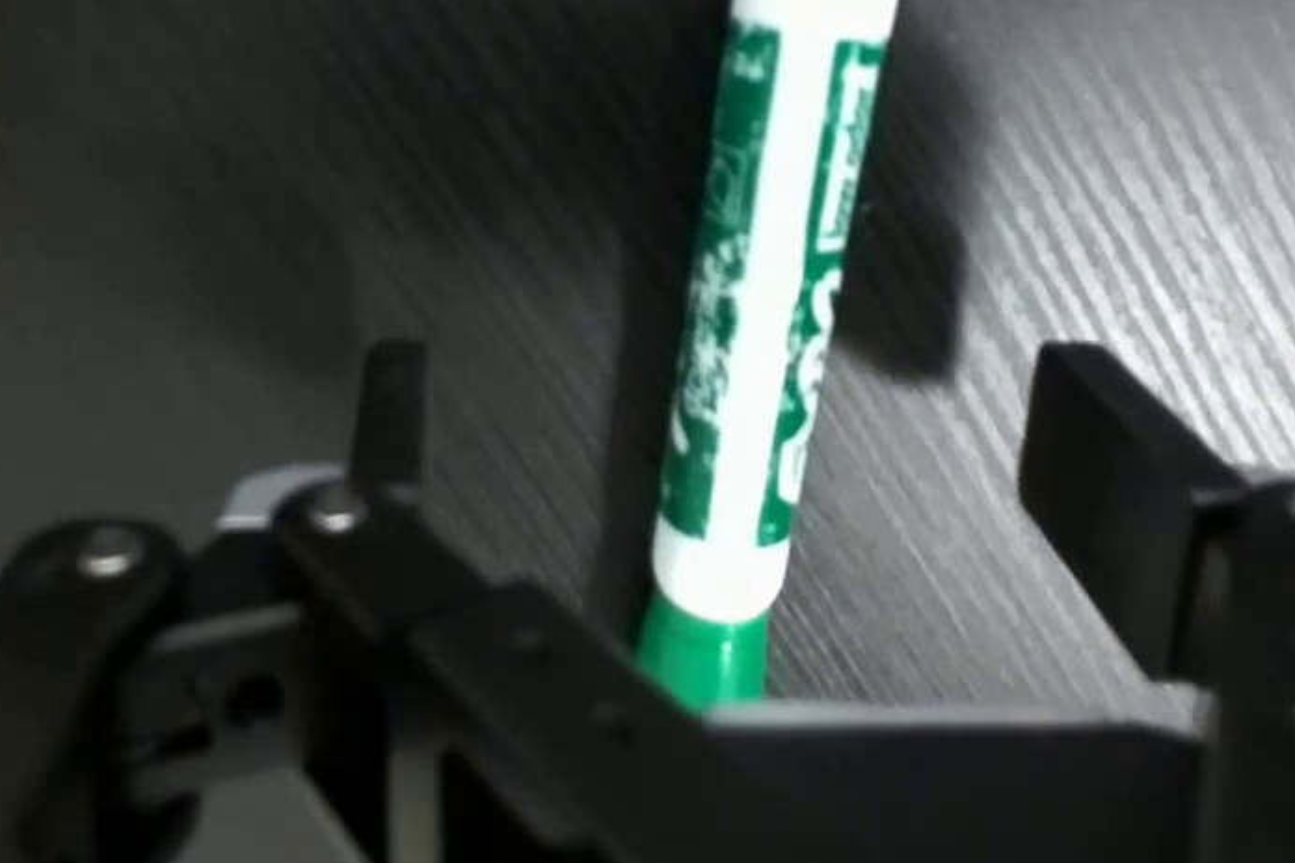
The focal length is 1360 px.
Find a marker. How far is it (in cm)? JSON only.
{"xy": [771, 216], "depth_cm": 15.4}
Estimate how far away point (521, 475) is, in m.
0.181
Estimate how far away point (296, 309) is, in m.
0.174
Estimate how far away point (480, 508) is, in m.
0.183
